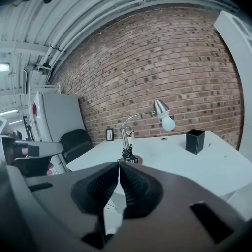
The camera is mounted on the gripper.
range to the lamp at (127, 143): 37.7 centimetres
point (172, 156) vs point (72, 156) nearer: point (172, 156)
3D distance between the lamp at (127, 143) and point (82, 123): 87.7 centimetres
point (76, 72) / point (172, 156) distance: 160.8 centimetres
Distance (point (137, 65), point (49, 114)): 106.0 centimetres
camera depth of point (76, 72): 90.7 centimetres
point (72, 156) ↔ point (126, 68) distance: 116.9 centimetres
